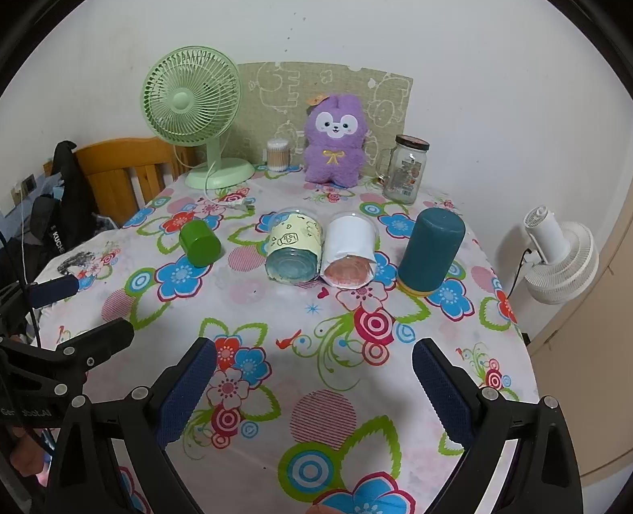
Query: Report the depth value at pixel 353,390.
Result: Around 0.206 m
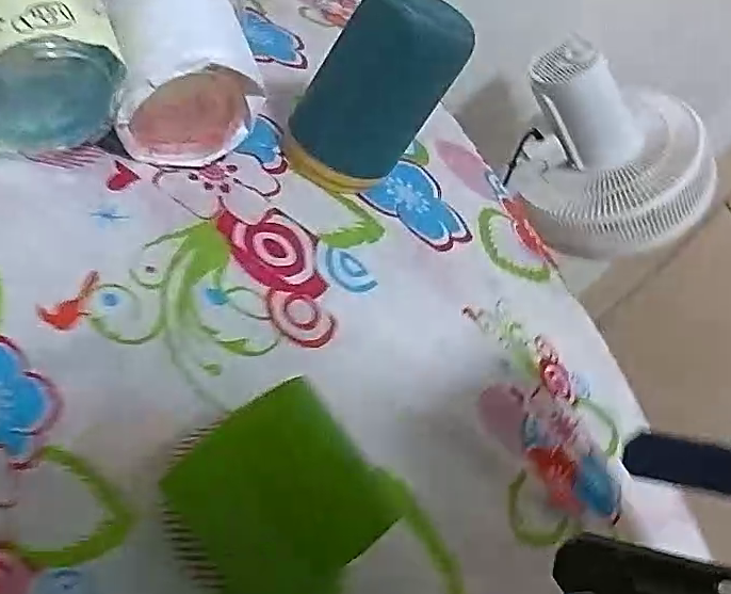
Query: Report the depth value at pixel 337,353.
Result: Around 0.258 m
